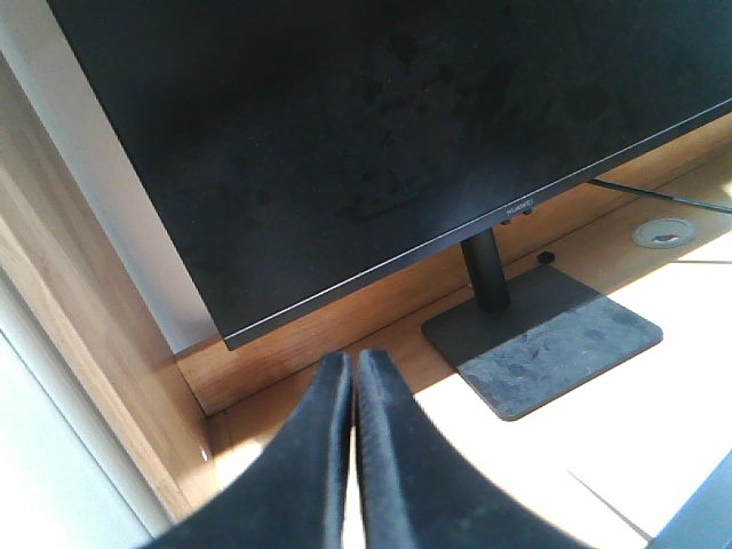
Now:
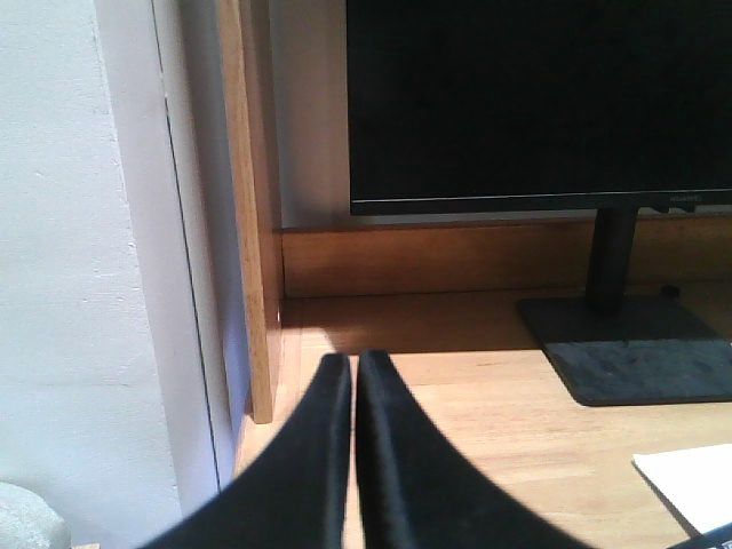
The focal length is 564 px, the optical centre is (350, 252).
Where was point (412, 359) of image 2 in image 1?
hidden
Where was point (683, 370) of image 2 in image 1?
[579, 345]
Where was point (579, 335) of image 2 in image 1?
[484, 344]
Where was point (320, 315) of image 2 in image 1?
[246, 422]
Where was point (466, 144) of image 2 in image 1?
[309, 244]
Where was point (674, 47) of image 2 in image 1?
[454, 87]
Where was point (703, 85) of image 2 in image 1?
[494, 108]
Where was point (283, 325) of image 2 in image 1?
[213, 451]
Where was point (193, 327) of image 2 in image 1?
[122, 510]
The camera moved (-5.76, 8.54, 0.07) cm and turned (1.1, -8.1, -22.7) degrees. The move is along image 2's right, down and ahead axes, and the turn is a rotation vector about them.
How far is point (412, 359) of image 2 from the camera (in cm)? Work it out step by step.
Same point in image 1: hidden, so can't triangulate
Depth by eye ~ 54.1 cm
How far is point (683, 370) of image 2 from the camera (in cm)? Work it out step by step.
Same point in image 1: (579, 345)
Lens distortion: small
With the camera's turn undone = (579, 345) rotated by (-1.1, 8.1, 22.7) degrees = (616, 466)
Disparity in y = 466 - 370 = 96 px
Pixels from centre = 466 - 252 = 214 px
Depth = (focal length * move down - pixels from centre * move ahead) / disparity = (564 * 8.54 - 214 * 0.07) / 96 = (4816.56 - 14.98) / 96 = 4801.58 / 96 = 50.0 cm
